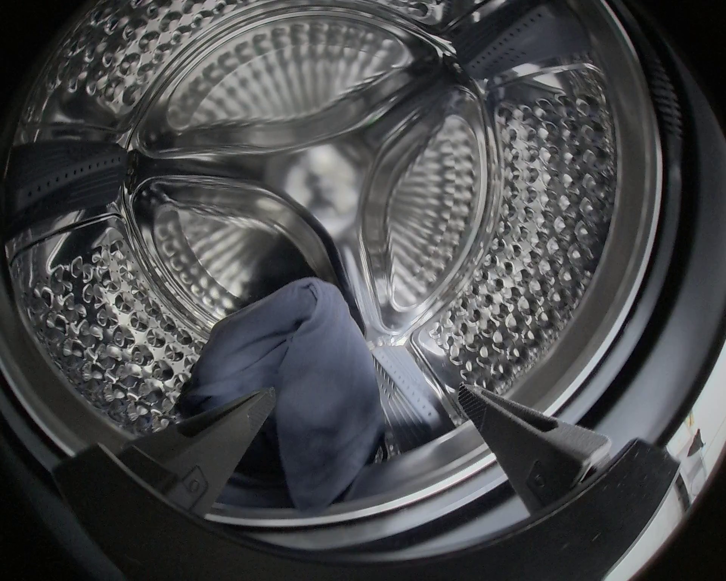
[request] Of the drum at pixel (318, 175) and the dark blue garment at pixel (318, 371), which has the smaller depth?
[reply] The dark blue garment is closest.
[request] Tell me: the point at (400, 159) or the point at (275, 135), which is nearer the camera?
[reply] The point at (275, 135), I think.
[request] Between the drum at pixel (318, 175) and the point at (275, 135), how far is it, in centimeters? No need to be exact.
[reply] ~6 cm
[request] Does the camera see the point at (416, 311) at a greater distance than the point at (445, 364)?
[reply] yes
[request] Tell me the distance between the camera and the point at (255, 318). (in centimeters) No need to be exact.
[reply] 16 cm from the camera.
